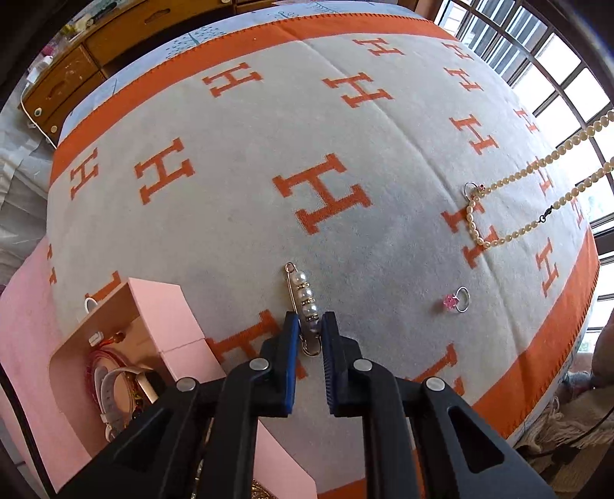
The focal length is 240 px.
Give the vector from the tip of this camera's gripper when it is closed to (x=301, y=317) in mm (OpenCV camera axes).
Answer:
(-2, -4, -3)

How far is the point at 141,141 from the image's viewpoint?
0.485 feet

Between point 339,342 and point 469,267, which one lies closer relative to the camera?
point 339,342

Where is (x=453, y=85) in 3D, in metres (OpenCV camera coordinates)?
(0.168, -0.199, 0.171)

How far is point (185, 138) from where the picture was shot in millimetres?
148

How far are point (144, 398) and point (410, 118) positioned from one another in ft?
0.942

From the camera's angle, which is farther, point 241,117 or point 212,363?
point 241,117

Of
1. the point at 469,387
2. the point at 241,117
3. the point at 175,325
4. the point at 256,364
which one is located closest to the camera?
the point at 256,364

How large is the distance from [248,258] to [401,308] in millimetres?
95

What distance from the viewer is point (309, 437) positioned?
4.56 inches

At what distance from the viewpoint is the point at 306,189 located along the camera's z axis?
0.464ft

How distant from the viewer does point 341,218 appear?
0.455 ft

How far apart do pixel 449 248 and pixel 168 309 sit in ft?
0.565

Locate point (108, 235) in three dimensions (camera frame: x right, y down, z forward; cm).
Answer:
(-15.1, -1.9, 13.3)

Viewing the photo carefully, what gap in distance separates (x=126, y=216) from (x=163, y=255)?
51 mm

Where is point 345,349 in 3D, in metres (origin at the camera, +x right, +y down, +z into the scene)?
(0.015, 0.034, 0.085)

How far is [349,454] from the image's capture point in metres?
0.114

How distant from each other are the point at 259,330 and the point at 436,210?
13.8 cm

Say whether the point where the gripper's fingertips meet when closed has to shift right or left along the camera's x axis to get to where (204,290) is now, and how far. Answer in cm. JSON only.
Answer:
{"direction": "left", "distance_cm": 5.9}

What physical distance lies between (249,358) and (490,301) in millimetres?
169

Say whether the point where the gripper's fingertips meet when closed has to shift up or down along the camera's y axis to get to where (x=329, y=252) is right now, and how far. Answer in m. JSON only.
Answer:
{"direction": "up", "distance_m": 0.039}

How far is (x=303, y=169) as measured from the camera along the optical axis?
0.144m

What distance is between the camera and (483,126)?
0.162 m

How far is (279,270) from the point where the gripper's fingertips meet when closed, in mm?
33

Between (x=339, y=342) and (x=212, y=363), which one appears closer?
(x=339, y=342)

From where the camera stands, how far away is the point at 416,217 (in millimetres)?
140

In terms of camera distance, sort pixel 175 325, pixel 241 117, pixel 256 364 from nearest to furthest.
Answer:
pixel 256 364 < pixel 175 325 < pixel 241 117
